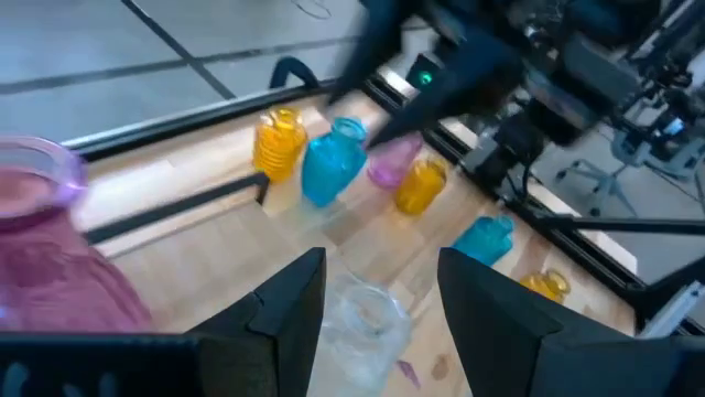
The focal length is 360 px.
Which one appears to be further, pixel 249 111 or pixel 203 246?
pixel 249 111

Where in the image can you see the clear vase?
(358,320)

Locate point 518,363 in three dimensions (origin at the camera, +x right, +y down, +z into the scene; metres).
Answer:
(0.030, 0.030, 0.066)

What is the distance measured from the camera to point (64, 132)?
4.786ft

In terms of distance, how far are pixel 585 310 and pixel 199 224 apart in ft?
2.11

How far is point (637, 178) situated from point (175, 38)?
434.5 centimetres

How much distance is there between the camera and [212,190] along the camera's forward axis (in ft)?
0.83

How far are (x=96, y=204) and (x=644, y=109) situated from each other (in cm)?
212.7

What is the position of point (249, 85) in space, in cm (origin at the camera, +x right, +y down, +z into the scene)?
(-64.8, -71.3, 219.3)

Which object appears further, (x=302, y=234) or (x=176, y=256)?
(x=302, y=234)

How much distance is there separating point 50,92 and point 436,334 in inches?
76.76

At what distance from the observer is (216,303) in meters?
0.23

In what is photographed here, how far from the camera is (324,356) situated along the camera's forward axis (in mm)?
239

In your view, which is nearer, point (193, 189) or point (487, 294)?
point (487, 294)

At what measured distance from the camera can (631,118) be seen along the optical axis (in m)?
1.65

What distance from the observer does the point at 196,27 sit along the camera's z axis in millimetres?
2414

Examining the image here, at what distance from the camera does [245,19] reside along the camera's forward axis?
2746 millimetres

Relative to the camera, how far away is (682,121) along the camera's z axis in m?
1.32
